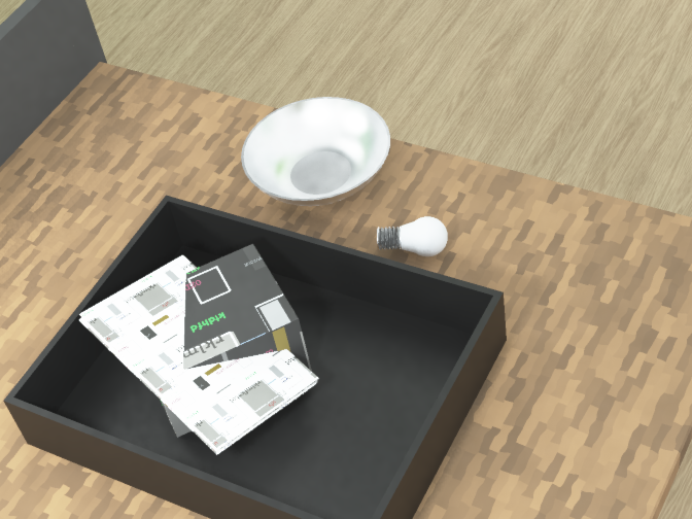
Of the bowl at pixel <316, 150> and the spot at <421, 490>, the lower depth value goes to the spot at <421, 490>.
Between the book at pixel <198, 391> and the bowl at pixel <316, 150>, the distance is 1.4 ft.
The spot at <404, 127> and the bulb at pixel <415, 237> differ in depth, and the closer of them is the bulb at pixel <415, 237>.
The distance of the bulb at pixel <415, 237> from the spot at <404, 127> is about 5.1 ft.
